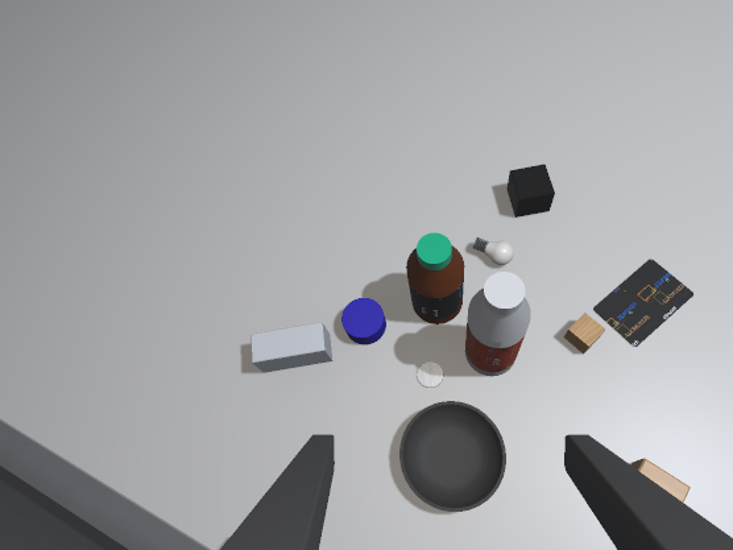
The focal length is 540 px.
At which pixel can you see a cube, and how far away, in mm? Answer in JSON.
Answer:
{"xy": [584, 333], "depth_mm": 500}

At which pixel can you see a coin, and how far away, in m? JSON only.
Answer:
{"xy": [430, 375], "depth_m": 0.527}

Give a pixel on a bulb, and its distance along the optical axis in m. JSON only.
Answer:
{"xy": [495, 251], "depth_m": 0.551}

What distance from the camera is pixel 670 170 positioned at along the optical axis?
587mm

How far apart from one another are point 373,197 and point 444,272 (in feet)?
0.634

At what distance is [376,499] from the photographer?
0.488 metres

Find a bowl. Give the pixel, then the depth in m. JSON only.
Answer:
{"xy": [452, 457], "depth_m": 0.490}

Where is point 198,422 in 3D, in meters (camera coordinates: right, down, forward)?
(-0.168, 0.148, 0.542)

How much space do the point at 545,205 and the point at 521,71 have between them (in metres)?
0.210

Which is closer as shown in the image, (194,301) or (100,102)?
(194,301)

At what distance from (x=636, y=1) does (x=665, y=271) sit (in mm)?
394

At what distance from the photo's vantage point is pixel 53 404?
0.574 metres

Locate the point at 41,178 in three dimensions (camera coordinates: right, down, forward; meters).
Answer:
(-0.422, -0.125, 0.711)

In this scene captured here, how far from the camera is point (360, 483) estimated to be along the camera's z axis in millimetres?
496

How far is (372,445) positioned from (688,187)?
0.435m

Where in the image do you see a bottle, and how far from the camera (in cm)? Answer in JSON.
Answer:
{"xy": [497, 325], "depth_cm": 41.1}

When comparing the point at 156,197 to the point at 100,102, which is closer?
the point at 156,197

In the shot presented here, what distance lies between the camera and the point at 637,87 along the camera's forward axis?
25.21 inches

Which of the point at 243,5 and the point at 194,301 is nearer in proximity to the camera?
the point at 194,301

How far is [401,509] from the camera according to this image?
48.1 centimetres

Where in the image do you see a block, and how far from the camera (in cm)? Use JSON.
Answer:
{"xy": [292, 347], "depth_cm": 52.0}

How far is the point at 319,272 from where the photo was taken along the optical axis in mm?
595

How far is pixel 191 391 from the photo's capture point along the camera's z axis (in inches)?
21.96
